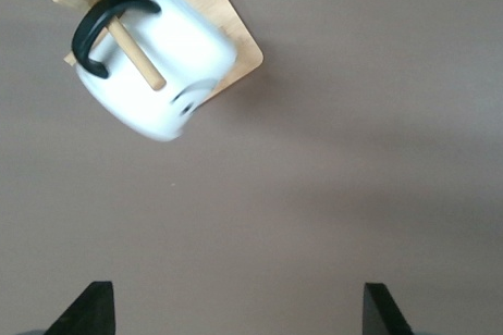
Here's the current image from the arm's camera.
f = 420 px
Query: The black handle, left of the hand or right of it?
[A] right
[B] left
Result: B
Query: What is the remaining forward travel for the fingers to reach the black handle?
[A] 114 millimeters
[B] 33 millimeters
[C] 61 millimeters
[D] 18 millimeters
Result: A
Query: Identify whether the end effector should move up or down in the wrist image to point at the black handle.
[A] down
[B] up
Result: B
